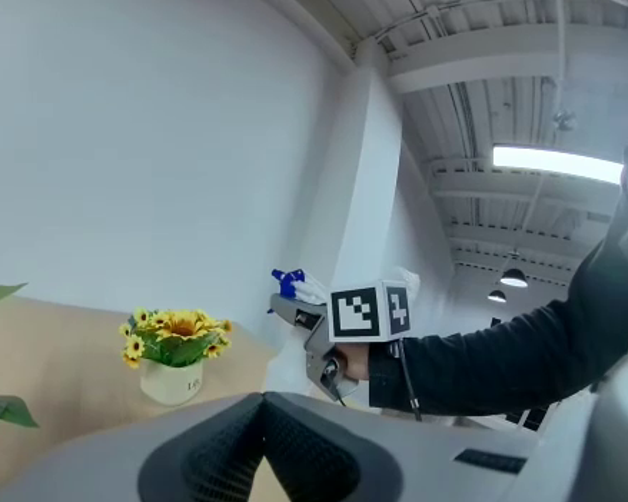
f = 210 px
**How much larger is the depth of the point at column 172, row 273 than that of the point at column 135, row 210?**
about 11.6 cm

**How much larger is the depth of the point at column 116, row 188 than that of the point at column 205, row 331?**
about 18.4 cm

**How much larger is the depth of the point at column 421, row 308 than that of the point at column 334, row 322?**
about 300.0 cm

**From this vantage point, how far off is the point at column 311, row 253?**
about 116.1 cm

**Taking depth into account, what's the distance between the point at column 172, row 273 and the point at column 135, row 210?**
about 28.1 cm

